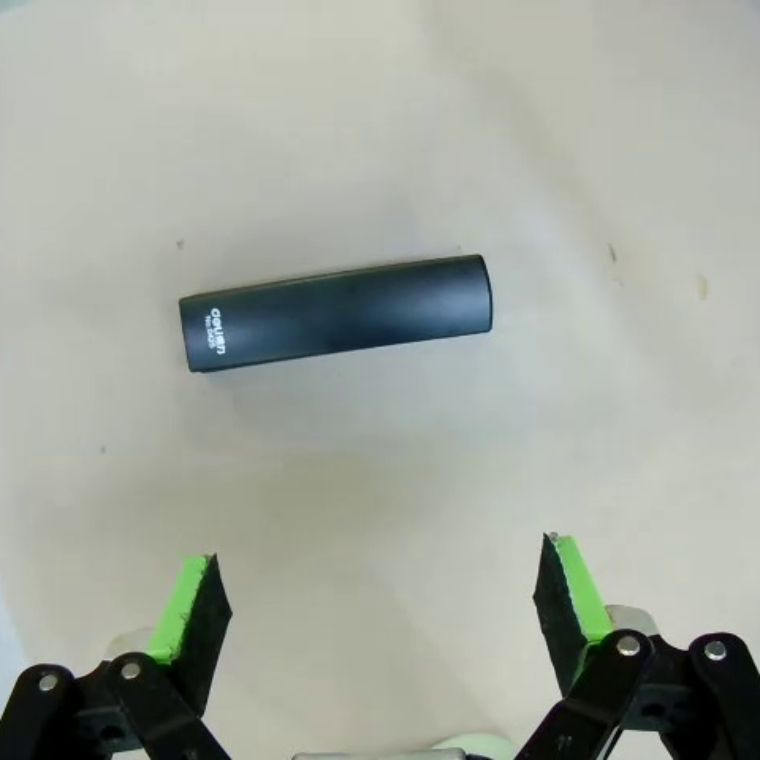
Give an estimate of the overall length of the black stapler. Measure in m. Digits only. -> 0.111
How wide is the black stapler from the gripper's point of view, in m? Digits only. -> 0.027
